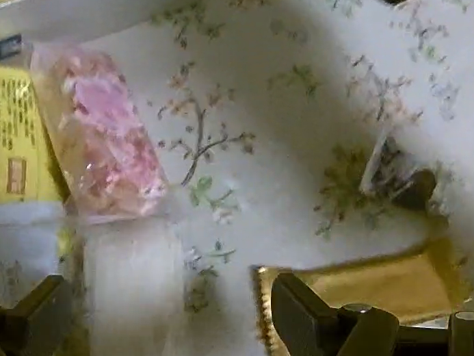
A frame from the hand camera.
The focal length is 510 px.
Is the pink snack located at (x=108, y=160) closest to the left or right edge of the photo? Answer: Left
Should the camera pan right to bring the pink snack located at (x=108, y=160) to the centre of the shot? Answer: No
